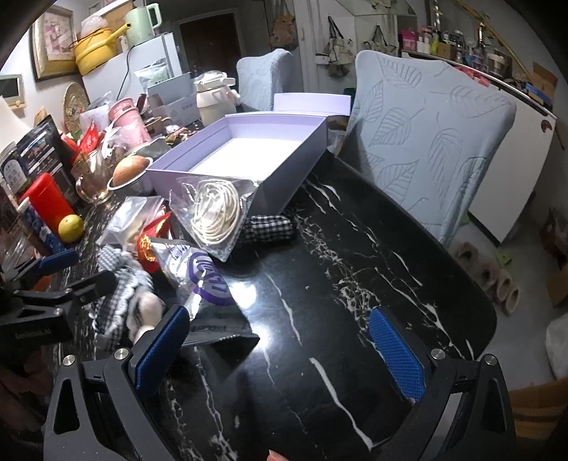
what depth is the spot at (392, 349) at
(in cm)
8.0 cm.
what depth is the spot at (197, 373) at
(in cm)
14.8 cm.
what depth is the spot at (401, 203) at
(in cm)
45.0 cm.
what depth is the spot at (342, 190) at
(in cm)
27.8 cm.
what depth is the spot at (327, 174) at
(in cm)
30.6 cm.
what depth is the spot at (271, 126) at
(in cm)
38.3 cm.
